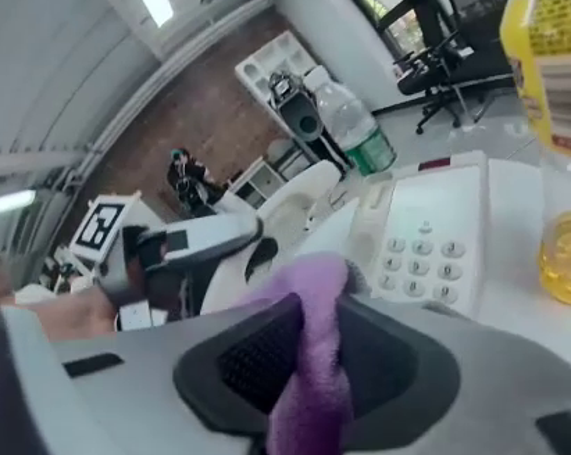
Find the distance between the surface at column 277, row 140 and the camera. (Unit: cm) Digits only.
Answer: 310.5
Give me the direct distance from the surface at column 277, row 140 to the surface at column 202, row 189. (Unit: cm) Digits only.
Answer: 141.6
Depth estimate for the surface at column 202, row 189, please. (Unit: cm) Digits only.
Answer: 243.3
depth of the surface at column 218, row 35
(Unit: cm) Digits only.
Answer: 227.1
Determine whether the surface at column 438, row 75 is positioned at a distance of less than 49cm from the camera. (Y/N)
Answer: N.
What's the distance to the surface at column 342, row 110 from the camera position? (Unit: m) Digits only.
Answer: 0.242
